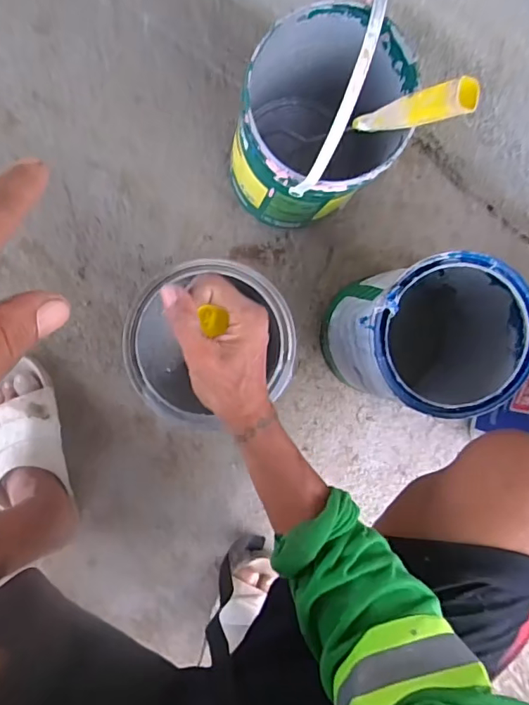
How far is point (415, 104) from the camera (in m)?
0.450
